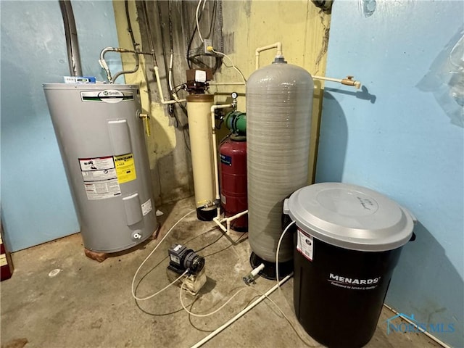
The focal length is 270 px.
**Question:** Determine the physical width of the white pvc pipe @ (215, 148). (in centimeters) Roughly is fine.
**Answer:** 3 cm wide.

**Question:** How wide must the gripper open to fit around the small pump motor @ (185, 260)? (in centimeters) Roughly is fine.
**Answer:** Maybe 16 cm.

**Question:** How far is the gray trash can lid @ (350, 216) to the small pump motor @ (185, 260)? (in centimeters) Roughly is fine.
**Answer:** Roughly 94 cm.

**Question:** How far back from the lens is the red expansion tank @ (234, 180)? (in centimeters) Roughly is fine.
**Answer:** Depth: 210 cm.

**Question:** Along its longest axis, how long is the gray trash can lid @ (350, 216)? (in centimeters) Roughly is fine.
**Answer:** Looks like 56 cm.

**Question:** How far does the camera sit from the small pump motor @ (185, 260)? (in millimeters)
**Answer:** 1582 mm or so.

